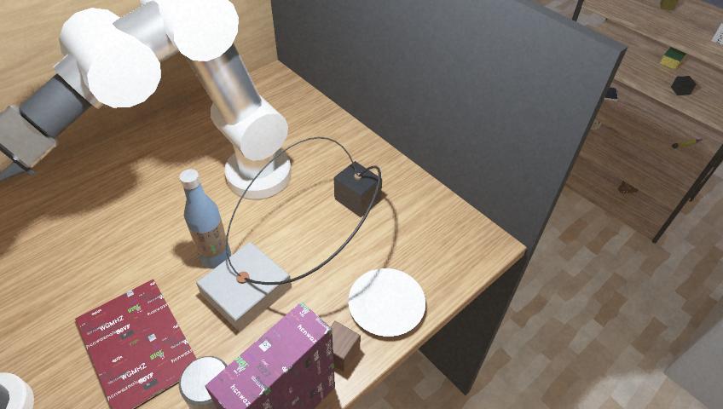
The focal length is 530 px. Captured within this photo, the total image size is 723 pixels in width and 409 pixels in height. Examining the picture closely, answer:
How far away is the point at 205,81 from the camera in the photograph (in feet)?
3.008

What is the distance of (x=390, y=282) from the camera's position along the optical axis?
3.289ft

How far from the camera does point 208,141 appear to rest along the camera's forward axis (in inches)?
49.54

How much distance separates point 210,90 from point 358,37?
36.9 cm

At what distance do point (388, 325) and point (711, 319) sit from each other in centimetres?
127.8

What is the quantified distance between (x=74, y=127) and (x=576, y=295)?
5.507 ft

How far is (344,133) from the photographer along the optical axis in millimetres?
1284

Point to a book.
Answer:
(135, 346)

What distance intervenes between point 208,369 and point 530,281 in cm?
144.6

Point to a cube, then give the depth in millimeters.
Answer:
(344,345), 870 millimeters

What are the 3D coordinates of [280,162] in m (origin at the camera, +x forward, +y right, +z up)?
(1.167, -0.178, 0.093)

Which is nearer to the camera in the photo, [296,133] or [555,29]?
[555,29]

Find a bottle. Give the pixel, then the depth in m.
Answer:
(204, 221), 0.919 m

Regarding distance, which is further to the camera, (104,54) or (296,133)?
(296,133)

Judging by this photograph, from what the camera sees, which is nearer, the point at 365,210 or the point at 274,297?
the point at 274,297

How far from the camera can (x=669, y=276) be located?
1.973 m

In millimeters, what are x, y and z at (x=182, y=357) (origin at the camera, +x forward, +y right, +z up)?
(897, -304, -260)

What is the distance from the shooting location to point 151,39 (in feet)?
2.609

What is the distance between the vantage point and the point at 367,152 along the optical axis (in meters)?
1.243

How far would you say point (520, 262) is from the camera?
1111 millimetres

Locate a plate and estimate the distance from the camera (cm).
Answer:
[386, 302], 97.9 cm
